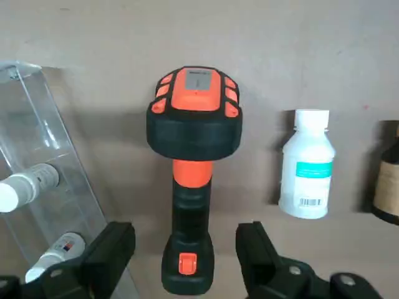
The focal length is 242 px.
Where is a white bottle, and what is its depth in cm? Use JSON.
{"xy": [305, 164], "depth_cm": 21.3}
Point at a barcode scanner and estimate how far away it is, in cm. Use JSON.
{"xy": [194, 150], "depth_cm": 15.7}
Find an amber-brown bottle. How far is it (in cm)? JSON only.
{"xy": [389, 181], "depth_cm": 22.9}
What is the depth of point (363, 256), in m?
0.280
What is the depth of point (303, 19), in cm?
22.2
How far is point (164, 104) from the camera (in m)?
0.169
